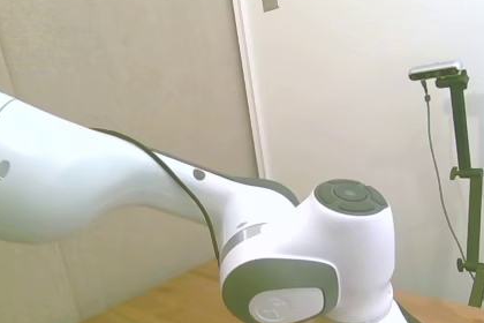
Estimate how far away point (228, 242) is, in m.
0.451
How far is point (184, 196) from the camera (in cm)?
48.0
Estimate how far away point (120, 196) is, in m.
0.422
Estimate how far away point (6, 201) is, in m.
0.322
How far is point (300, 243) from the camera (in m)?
0.411
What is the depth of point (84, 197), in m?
0.358
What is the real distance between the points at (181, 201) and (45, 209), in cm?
16.0
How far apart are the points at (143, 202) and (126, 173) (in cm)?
6.3
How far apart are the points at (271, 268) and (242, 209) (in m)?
0.100
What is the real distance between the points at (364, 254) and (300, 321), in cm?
8.8
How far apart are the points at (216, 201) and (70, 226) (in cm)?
16.3
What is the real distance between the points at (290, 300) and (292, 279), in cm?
2.3
